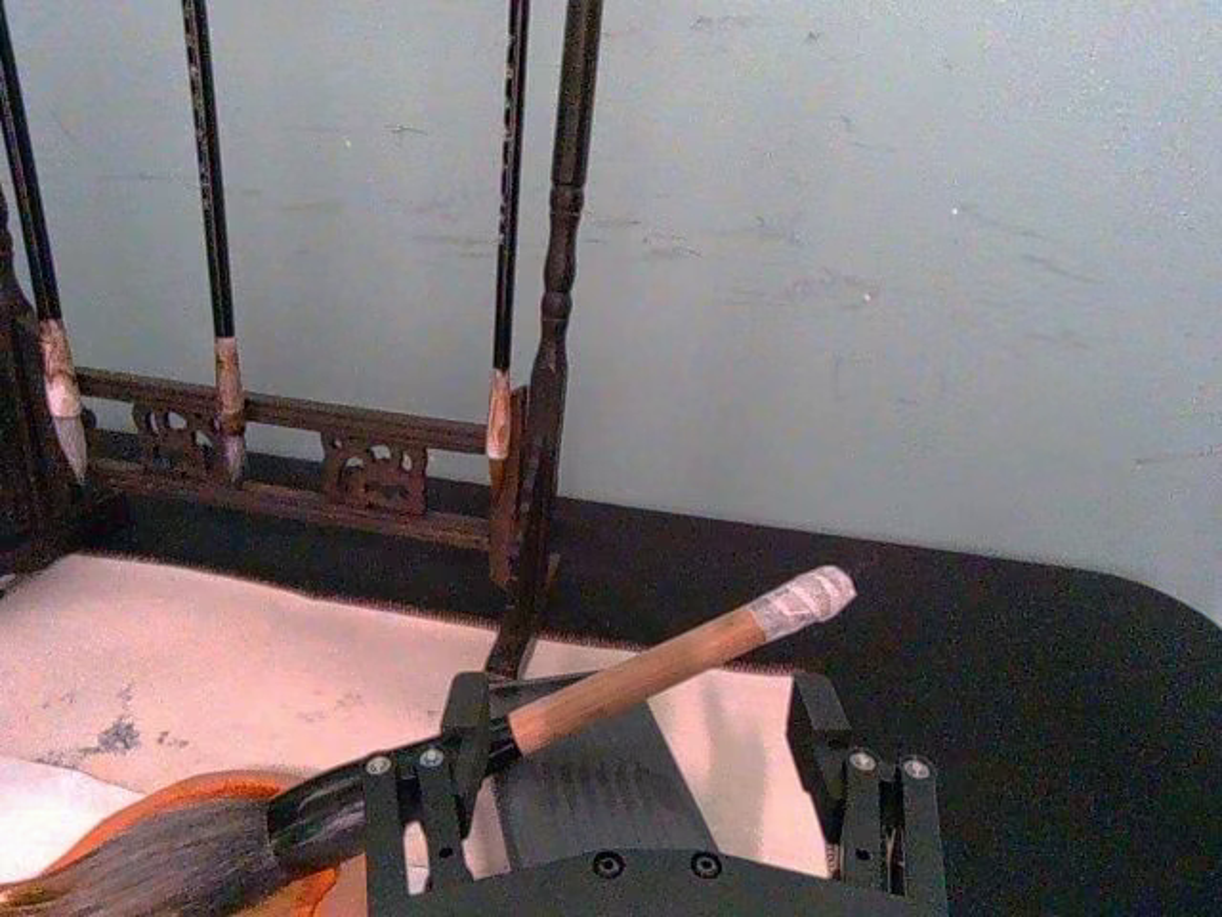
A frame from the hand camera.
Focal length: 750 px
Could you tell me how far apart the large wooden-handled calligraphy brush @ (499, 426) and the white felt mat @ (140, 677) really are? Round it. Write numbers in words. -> Nineteen centimetres.
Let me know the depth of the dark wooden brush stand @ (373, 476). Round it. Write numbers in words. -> Thirty-four centimetres.
